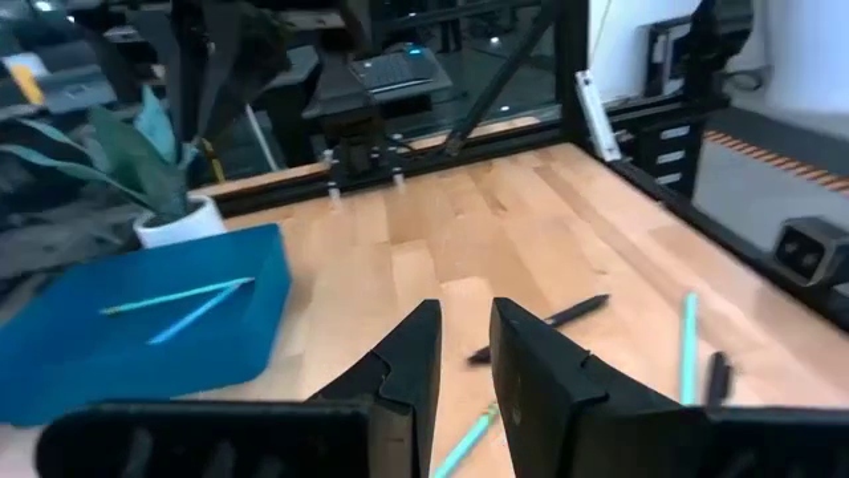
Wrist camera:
Operator: What's the sideways correction so the jaws line up with the blue pencil at pixel [484, 422]?
A: right 1.2 inches B: left 1.2 inches
Robot: A: right 1.2 inches
Operator: how far left or right do the fingers have to go to be in line with the blue tray at pixel [195, 360]
A: left 8.2 inches B: right 8.2 inches
Robot: A: left 8.2 inches
Operator: In a straight line, how far is the teal pencil at pixel [691, 300] from the fingertips?
A: 25.4 inches B: 13.4 inches C: 91.1 inches D: 48.1 inches
Robot: B: 13.4 inches
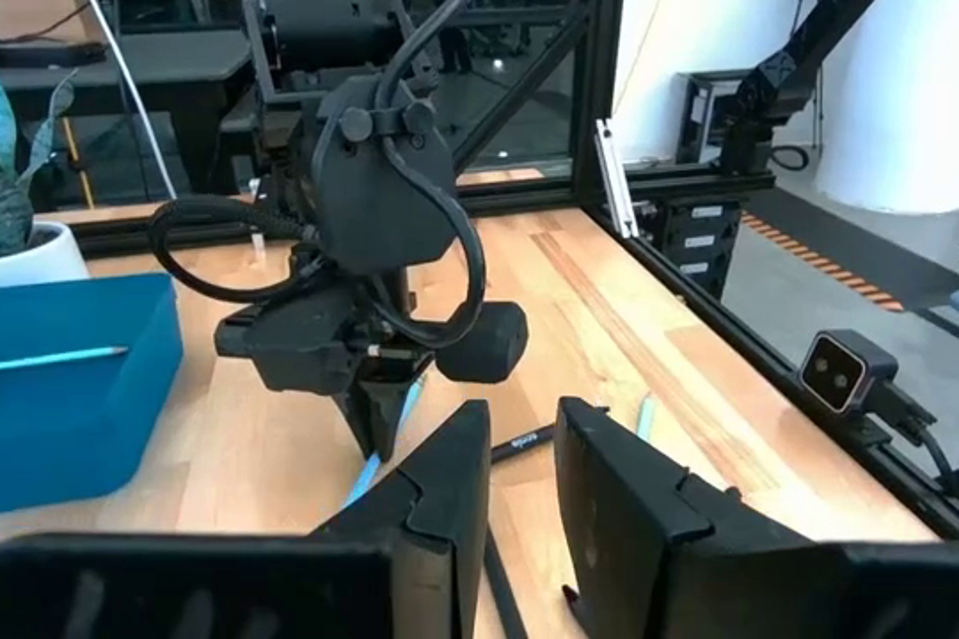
Operator: What's the sideways correction so the jaws line up with the blue tray at pixel [23, 437]?
A: right 10.2 inches B: left 10.2 inches
Robot: B: left 10.2 inches
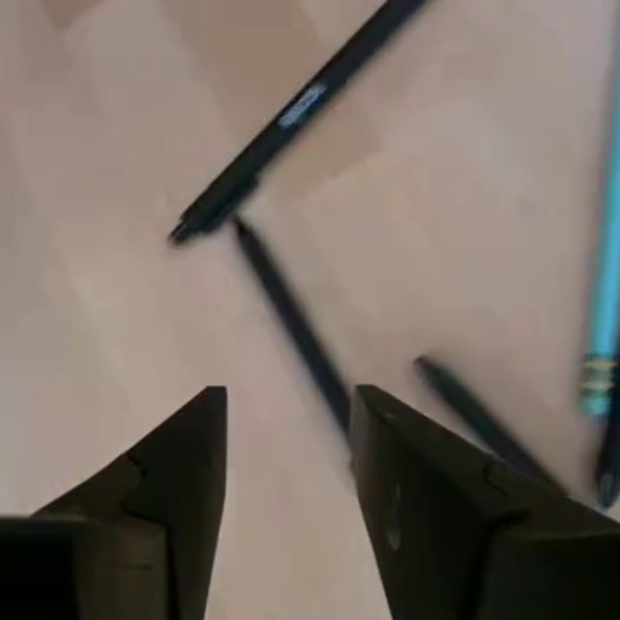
Operator: What's the sideways correction so the jaws line up with the blue pencil at pixel [598, 384]?
A: right 4.2 inches B: left 4.2 inches
Robot: A: right 4.2 inches
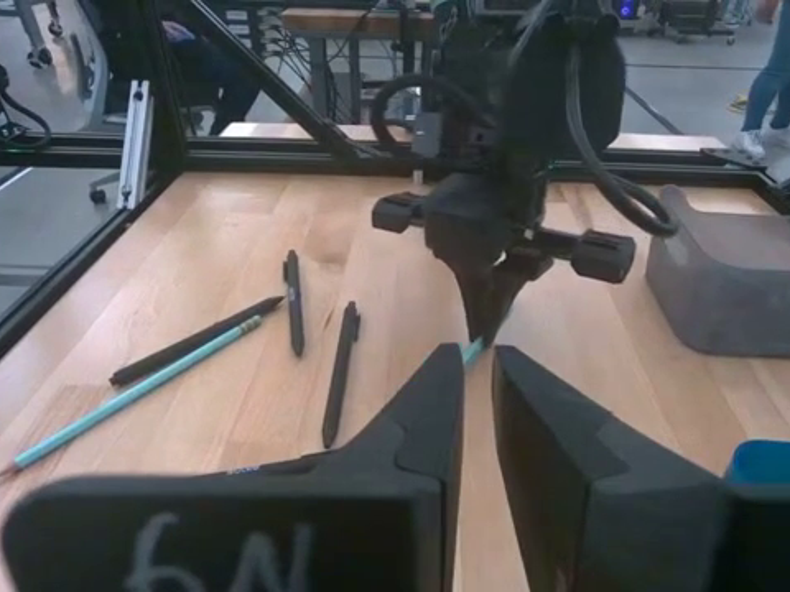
Operator: What's the sideways correction so the jaws line up with the black pen at pixel [351, 319]?
A: left 2.7 inches B: right 2.7 inches
Robot: A: left 2.7 inches
